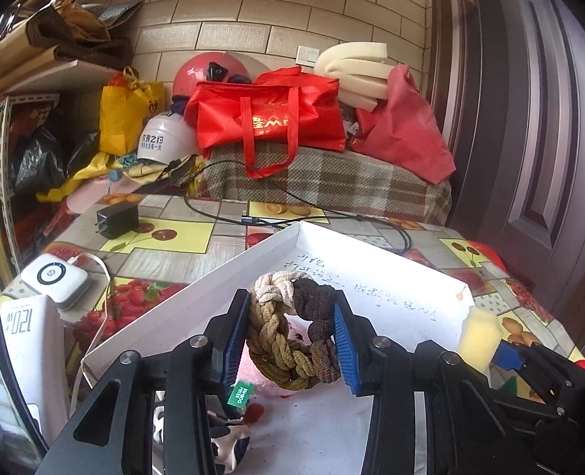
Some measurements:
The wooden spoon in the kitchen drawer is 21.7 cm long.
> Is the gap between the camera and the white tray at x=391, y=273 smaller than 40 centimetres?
yes
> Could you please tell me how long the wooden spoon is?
21.7 cm
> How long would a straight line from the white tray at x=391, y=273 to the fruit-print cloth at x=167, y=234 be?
31.5 centimetres
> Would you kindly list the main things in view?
In view are a black gripper, a soft brown and cream item, a white container, a fruit-print cloth, red and yellow bags, a cable and a dark curtain.
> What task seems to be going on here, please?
The gripper seems to be picking up or putting down a soft brown and cream item at a white container.
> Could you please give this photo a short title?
Gripper at work over a container
